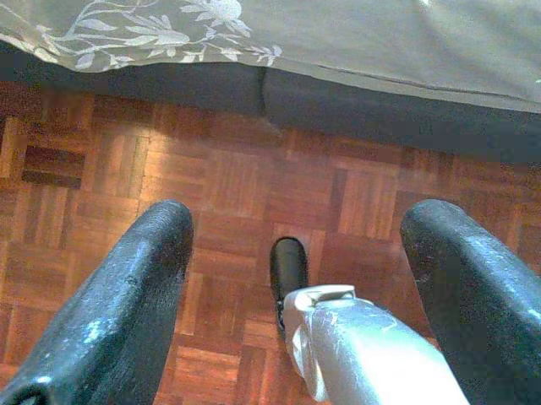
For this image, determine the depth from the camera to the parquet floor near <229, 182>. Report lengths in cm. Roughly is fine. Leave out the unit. 70
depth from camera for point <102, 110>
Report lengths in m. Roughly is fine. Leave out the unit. 0.70
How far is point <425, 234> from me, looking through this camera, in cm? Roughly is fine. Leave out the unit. 9
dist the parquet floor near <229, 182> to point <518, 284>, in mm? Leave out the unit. 656
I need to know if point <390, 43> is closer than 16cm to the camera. No.
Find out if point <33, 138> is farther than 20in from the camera Yes.
